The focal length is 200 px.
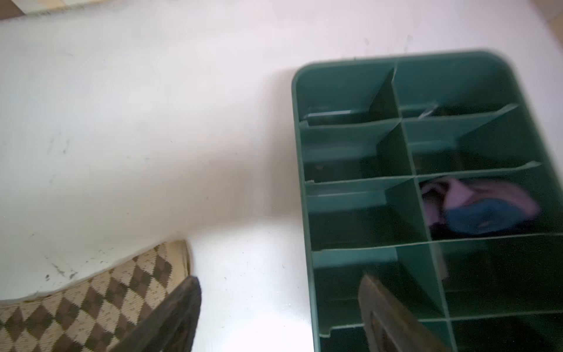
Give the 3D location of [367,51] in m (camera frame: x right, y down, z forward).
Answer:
(0.139, -0.187, 0.316)

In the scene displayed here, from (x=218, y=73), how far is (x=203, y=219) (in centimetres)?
21.4

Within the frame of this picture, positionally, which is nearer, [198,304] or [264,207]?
[198,304]

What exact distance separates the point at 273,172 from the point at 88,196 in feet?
0.845

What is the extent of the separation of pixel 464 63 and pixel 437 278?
218 millimetres

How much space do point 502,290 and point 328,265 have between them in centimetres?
19.8

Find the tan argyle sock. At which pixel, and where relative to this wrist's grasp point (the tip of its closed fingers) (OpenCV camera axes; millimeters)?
[91, 304], offset (-224, 91, 137)

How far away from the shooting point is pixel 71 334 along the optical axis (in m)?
0.223

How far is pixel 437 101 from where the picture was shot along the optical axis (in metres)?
0.273

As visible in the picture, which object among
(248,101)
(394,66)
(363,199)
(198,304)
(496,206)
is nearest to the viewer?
(198,304)

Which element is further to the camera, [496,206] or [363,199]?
[363,199]

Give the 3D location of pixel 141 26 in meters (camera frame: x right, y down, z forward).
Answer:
(-0.244, -0.244, 0.342)

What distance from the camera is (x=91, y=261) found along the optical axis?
250mm

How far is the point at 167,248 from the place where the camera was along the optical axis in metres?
0.239

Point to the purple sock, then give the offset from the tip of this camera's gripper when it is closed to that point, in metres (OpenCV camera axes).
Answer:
(475,204), offset (0.182, -0.026, 0.088)

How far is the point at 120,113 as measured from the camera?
0.984 ft

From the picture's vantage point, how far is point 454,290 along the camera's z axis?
0.757ft

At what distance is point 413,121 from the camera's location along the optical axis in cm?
21.8

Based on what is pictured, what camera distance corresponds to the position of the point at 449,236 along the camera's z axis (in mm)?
198
